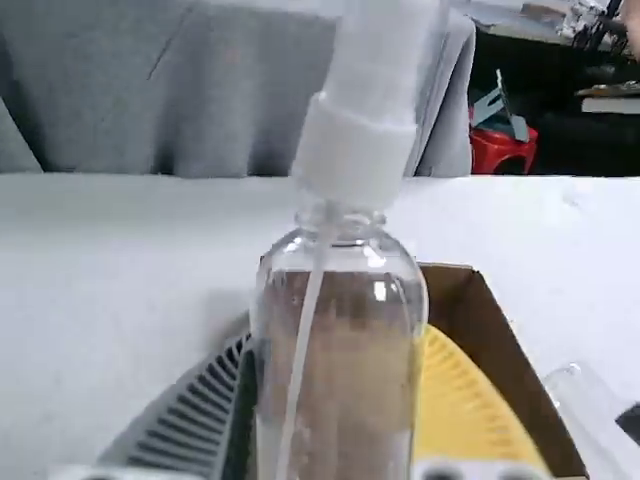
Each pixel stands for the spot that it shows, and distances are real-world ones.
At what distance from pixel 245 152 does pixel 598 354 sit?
1.146 ft

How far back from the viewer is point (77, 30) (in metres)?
0.343

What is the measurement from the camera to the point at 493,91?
147.0 cm

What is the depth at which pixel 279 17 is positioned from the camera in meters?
0.367

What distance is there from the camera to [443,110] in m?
0.489

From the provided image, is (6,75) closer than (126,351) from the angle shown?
No

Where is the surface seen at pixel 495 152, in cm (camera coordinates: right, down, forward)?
(53.3, -27.1, 137.9)

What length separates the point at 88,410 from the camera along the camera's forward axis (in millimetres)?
252

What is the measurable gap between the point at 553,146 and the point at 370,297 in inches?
61.55

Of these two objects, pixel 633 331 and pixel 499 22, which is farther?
pixel 499 22

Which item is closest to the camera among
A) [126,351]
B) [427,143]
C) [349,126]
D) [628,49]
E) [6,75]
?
[349,126]

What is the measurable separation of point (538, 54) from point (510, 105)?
236 mm

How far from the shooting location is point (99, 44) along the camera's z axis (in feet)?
1.151

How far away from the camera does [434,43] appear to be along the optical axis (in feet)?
1.403

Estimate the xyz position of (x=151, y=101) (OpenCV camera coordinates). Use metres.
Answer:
(-0.144, -0.119, 0.385)

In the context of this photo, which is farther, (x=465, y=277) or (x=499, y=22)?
(x=499, y=22)

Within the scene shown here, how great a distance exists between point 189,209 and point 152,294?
4.13 inches

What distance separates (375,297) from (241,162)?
0.372 m

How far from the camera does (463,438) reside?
8.2 cm

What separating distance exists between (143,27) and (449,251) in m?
0.321

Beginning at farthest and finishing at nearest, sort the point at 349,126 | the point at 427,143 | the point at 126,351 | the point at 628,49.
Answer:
the point at 628,49 → the point at 427,143 → the point at 126,351 → the point at 349,126

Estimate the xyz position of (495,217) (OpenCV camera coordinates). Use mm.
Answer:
(189, -26, 488)

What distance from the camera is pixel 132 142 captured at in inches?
15.98
